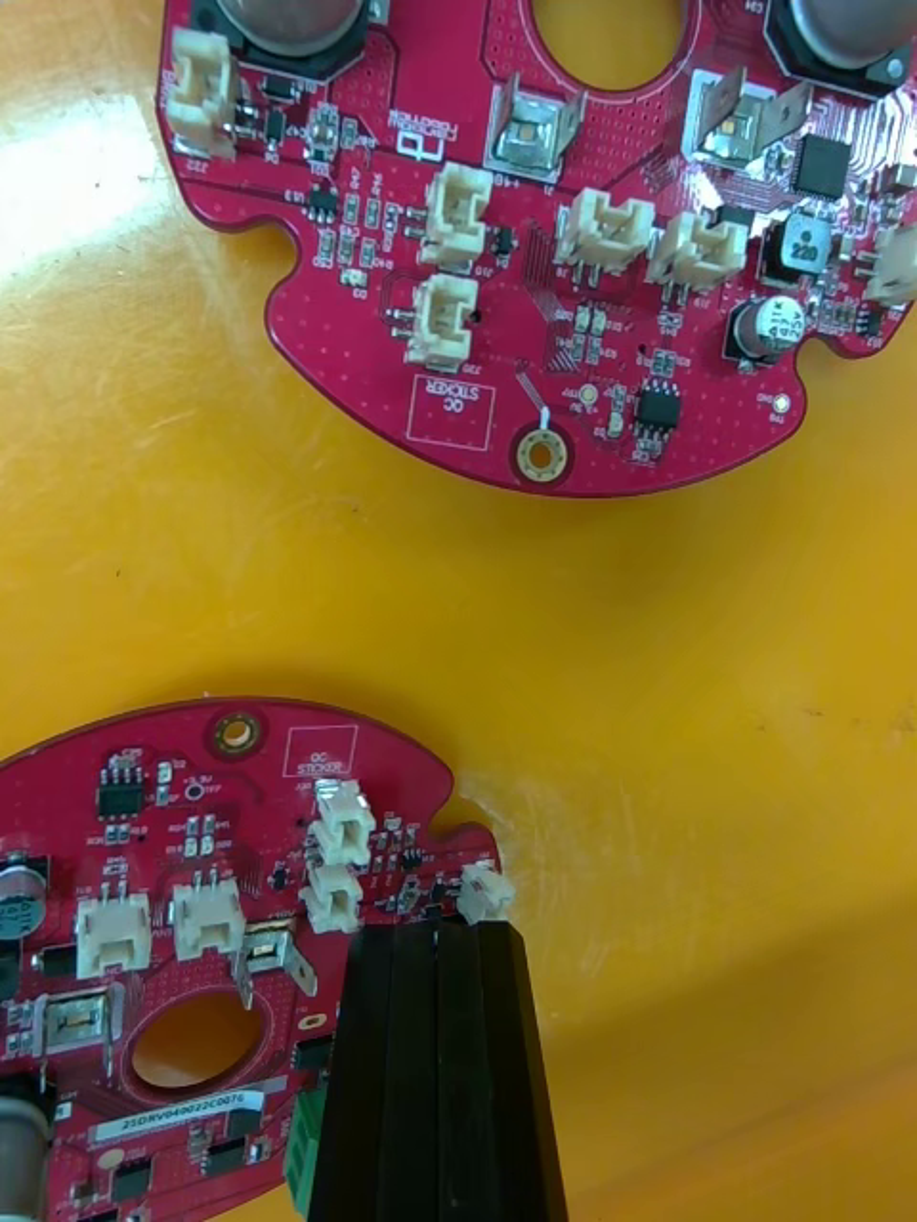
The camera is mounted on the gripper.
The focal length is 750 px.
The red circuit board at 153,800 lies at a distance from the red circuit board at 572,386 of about 7 cm.
